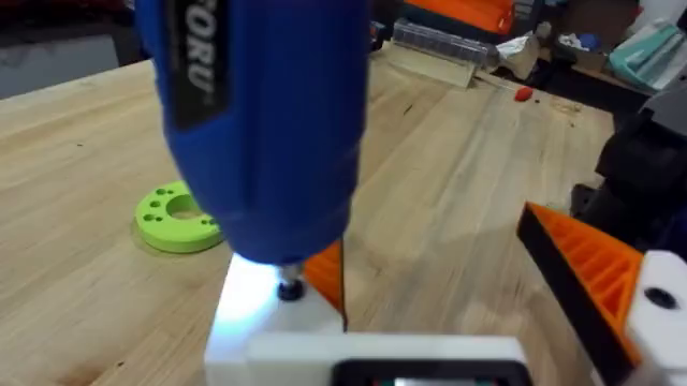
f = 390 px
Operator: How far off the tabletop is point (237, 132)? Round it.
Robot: 10 inches
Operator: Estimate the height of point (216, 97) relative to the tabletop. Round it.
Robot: 10 inches
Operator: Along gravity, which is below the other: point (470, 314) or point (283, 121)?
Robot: Point (470, 314)
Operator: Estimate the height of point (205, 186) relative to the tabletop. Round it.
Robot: 9 inches
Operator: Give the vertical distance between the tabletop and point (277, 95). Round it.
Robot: 10 inches
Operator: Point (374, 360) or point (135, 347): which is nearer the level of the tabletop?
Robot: Point (135, 347)
